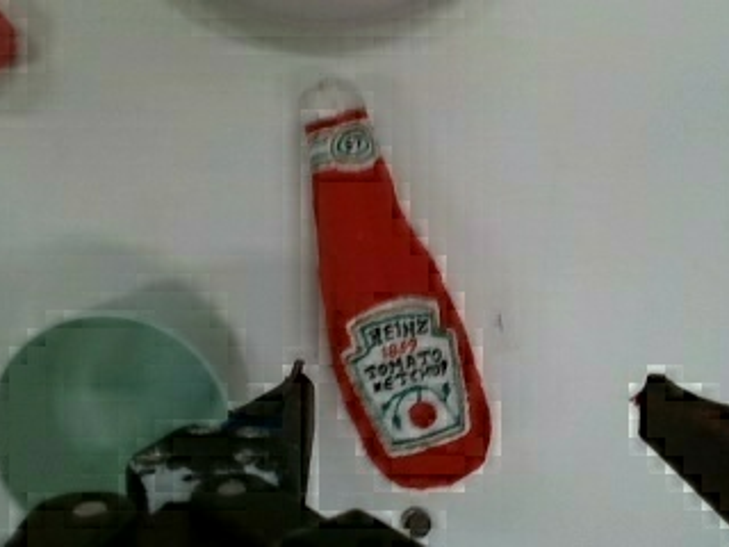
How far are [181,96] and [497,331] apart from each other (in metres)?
0.211

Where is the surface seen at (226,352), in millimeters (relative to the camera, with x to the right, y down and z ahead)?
(-72, 41, 367)

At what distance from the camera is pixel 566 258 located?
0.376 m

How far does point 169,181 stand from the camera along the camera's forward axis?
0.374 meters

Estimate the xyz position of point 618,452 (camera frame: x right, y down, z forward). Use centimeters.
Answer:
(13.0, 9.2, 36.8)

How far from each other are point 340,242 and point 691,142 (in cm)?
20.0

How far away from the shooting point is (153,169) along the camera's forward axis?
37.5cm

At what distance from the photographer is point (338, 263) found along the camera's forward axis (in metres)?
0.329

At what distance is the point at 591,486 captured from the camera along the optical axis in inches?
14.39

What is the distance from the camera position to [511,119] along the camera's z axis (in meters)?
0.381

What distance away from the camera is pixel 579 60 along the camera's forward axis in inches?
15.09

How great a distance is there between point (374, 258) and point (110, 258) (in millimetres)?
145

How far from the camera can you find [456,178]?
1.237 feet

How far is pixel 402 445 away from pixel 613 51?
238 mm

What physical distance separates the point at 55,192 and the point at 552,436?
29.1cm

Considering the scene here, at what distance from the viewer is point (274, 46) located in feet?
1.250

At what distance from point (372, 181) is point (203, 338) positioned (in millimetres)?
122

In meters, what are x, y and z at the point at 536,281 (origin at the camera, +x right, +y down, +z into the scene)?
(0.090, 0.004, 0.375)
